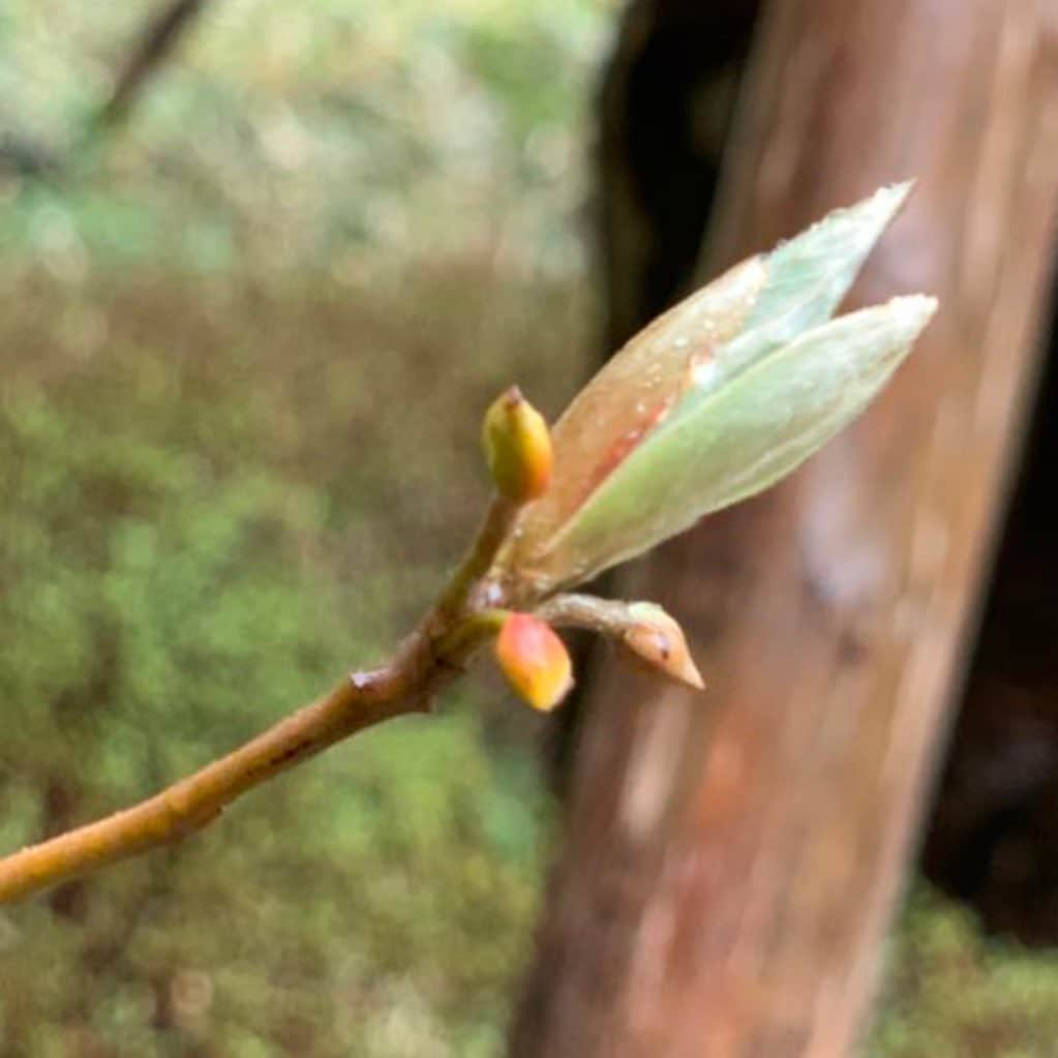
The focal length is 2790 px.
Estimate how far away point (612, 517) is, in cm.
14.8
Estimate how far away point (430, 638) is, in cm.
14.2
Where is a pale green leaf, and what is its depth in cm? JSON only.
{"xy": [735, 439], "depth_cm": 15.1}
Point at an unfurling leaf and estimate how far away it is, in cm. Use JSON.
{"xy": [717, 400], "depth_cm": 15.1}
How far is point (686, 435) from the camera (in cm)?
15.0
